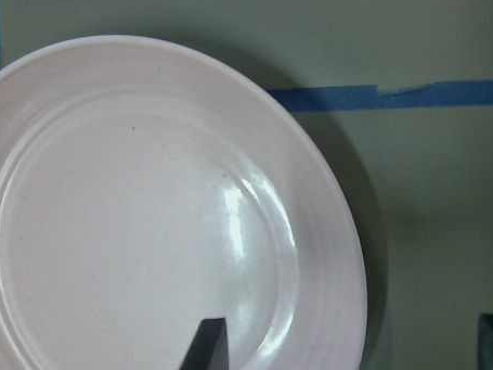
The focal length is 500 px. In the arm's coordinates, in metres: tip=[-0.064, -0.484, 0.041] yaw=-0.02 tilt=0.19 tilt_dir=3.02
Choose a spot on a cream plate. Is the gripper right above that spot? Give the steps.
Cream plate: pixel (146, 196)
Spot straight below the gripper: (360, 295)
Error right in the picture ≈ -0.095 m
Error up in the picture ≈ 0.034 m
Picture right, in the arm's axes = (cos(yaw), sin(yaw)) = (cos(-0.02), sin(-0.02)) = (1.000, -0.020)
Picture up, in the arm's axes = (-sin(yaw), cos(yaw)) = (0.020, 1.000)
Move = error right × picture right + error up × picture up = -0.095 × (1.000, -0.020) + 0.034 × (0.020, 1.000) = (-0.094, 0.036) m
Target = tip + move = (-0.064, -0.484) + (-0.094, 0.036) = (-0.158, -0.448) m
Length of the move = √((-0.094)² + 0.036²) = 0.101 m
Lined up (within 0.02 m)? 0.101 ≥ 0.02, so no
